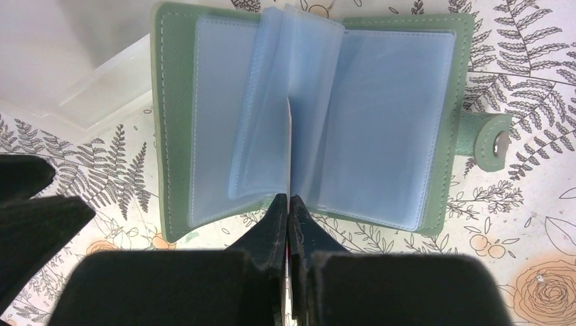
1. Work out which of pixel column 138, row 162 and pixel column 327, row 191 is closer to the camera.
Pixel column 327, row 191
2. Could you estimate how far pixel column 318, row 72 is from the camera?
5.4in
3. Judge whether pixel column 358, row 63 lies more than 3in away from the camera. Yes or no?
Yes
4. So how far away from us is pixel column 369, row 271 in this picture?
1.3in
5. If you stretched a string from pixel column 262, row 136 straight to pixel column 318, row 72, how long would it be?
1.6in
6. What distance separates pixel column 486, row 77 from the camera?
5.6in
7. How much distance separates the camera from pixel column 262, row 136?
5.7in
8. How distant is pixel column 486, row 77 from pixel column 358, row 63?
2.5in
